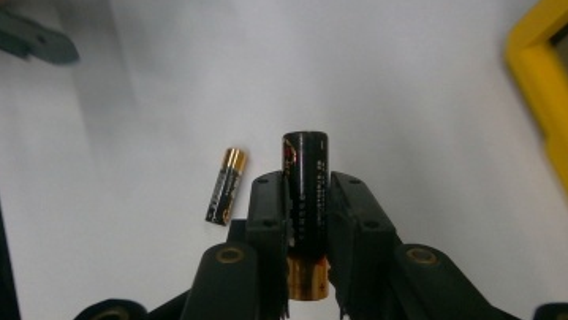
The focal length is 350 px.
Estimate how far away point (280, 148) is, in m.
0.233
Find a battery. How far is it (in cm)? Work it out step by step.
Pixel: (233, 163)
Opposite edges: (216, 222), (237, 149)
Size in the image = sqrt((237 - 216)**2 + (222 - 149)**2) = 76 px
Actual size ~ 4.8 cm
Depth = focal length * actual size / size in the image = 350 * 4.8 / 76 = 22.1 cm
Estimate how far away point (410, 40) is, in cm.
24.5
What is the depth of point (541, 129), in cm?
22.6
